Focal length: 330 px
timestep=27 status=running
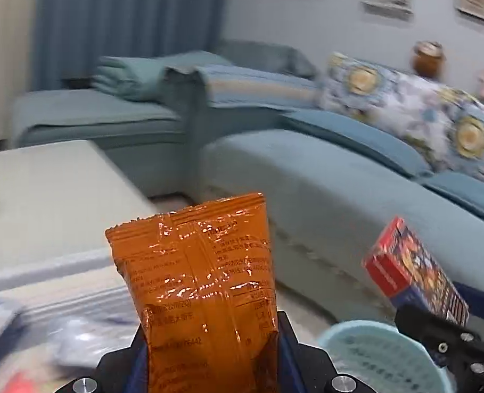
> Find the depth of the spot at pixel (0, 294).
around 346 mm
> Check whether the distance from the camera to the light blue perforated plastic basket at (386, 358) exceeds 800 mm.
no
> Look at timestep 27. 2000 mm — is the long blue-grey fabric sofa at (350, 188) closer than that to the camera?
yes
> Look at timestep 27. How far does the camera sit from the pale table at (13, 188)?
around 632 mm
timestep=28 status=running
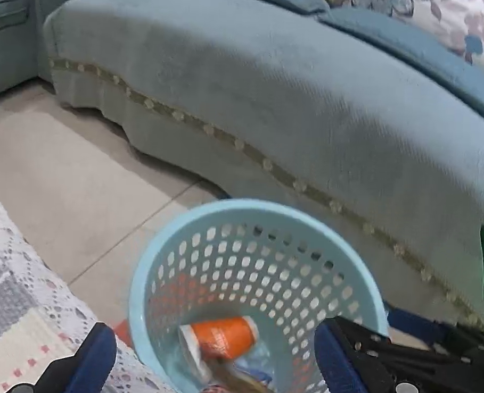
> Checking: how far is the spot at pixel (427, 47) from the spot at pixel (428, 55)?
around 36 mm
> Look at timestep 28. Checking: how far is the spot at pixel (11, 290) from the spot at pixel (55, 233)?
around 555 mm
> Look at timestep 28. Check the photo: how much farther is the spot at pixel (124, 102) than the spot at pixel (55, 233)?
around 157 mm
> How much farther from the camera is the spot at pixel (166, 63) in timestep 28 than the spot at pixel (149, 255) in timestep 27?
567 mm
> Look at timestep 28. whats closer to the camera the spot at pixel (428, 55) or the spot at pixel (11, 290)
the spot at pixel (11, 290)
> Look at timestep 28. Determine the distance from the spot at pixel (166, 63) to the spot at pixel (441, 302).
around 810 mm
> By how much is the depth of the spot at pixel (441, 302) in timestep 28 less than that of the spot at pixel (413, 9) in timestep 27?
739 mm
